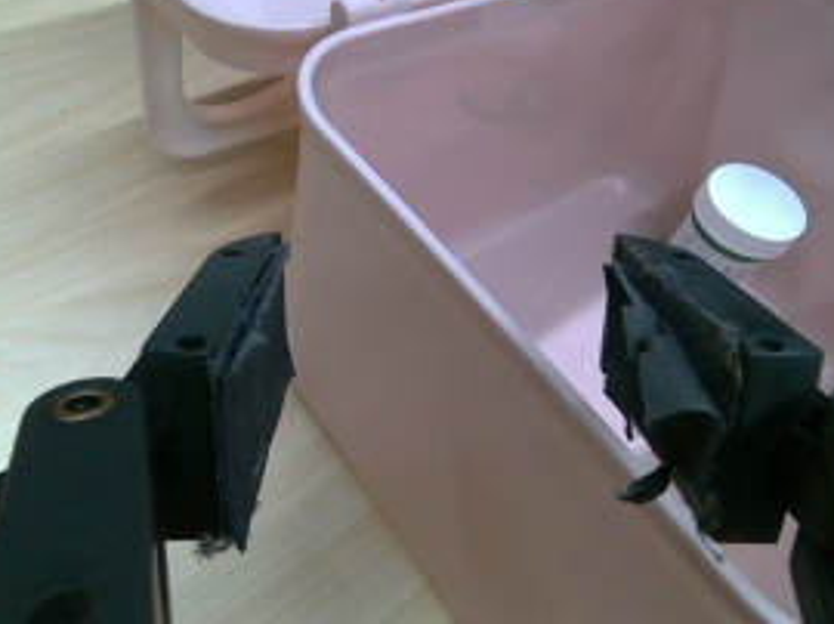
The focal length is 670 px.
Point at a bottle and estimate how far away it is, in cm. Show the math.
Position in the image: (745, 223)
Endpoints: (696, 193), (786, 246)
Size in pixels = √((786 − 696)² + (246 − 193)²) = 104 px
Real size ≈ 3.9 cm
Distance = focal length × real size / size in pixels = 670 × 3.9 / 104 = 25.1 cm
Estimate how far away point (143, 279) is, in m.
0.26
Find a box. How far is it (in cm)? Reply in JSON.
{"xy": [526, 115], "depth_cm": 25.6}
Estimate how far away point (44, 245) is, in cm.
25.6
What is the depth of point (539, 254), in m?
0.30
